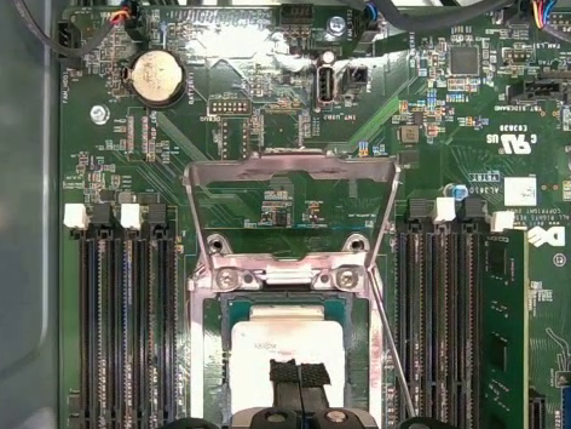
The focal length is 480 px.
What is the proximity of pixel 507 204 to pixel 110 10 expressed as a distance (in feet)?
0.588

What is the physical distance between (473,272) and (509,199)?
0.033 m

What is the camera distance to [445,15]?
185 millimetres

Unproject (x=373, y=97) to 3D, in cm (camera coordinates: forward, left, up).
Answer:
(19.3, -3.5, 4.7)

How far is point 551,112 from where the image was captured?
196 mm

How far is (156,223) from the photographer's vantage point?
0.175 metres

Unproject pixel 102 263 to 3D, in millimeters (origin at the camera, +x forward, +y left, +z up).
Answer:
(188, 73, -19)

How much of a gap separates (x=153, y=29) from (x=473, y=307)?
170mm

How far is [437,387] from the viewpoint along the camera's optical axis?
0.194m

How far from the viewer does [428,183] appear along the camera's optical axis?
19.5 cm

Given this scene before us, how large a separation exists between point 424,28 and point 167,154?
111mm

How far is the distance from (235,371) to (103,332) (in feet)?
0.179

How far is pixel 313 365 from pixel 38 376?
105 mm

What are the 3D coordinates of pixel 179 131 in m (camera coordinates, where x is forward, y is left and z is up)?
(0.190, 0.043, 0.033)

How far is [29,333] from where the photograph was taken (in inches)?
6.78

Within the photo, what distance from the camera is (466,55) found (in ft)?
0.636

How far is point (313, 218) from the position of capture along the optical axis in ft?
0.633

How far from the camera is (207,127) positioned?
19.1cm
